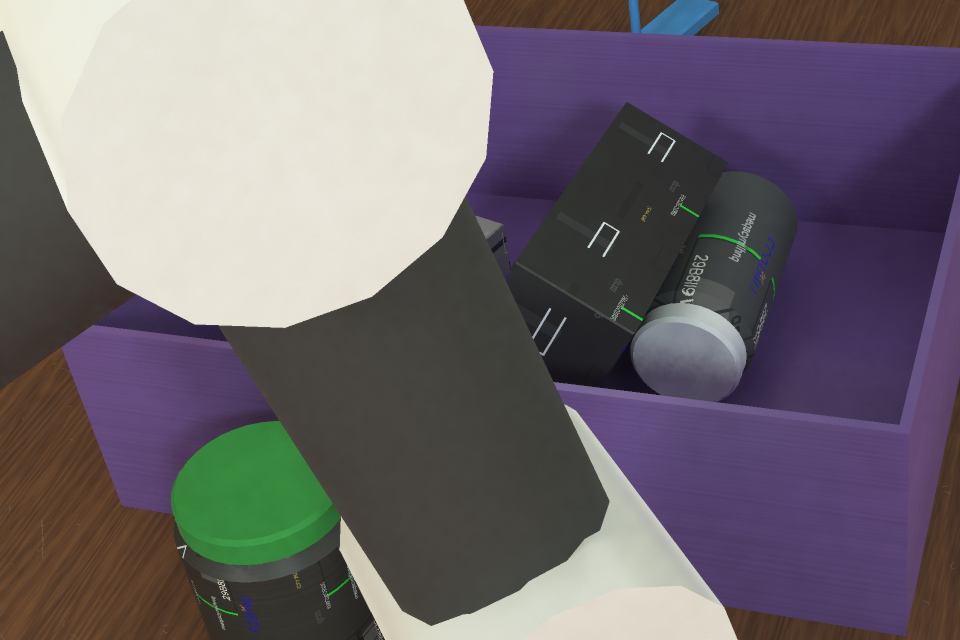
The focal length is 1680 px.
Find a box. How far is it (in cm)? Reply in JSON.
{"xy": [610, 244], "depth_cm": 79.1}
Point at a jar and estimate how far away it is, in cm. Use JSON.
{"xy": [264, 543], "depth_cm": 69.8}
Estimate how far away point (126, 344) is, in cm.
79.2
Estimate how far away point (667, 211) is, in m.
0.83
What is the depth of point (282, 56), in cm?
36.5
